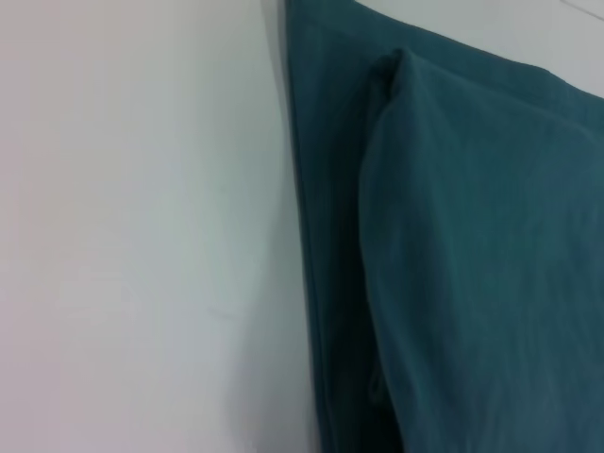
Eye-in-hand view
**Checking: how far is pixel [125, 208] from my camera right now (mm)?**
193 mm

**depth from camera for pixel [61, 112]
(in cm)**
19.3 cm

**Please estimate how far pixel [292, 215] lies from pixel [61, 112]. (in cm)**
9.0 cm

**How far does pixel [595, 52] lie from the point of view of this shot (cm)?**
40.7 cm

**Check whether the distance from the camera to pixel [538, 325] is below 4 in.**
no

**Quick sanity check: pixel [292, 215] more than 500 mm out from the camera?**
no

